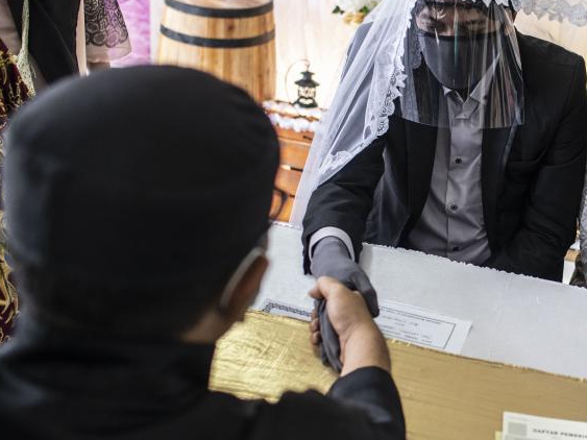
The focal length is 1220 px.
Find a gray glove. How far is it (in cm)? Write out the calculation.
Pixel: (349, 277)
Edges: (336, 370), (339, 239)
Size in the image = √((339 − 336)² + (370 − 239)²) = 131 px
True size ≈ 20.3 cm
Depth = focal length × true size ÷ size in the image = 1220 × 20.3 ÷ 131 = 189.1 cm
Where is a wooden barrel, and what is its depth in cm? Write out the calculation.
Pixel: (222, 37)
Edges: (163, 11), (274, 58)
Size in the image = √((274 − 163)² + (58 − 11)²) = 121 px
True size ≈ 31.1 cm
Depth = focal length × true size ÷ size in the image = 1220 × 31.1 ÷ 121 = 313.6 cm
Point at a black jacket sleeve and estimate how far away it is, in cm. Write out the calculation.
Pixel: (347, 185)
Edges: (308, 272), (368, 24)
Size in the image = √((368 − 308)² + (272 − 24)²) = 255 px
True size ≈ 44.6 cm
Depth = focal length × true size ÷ size in the image = 1220 × 44.6 ÷ 255 = 213.4 cm
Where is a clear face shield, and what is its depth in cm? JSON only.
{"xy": [462, 63], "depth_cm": 211.1}
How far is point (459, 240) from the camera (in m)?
2.293
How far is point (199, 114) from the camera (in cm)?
128.1
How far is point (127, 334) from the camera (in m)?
1.272
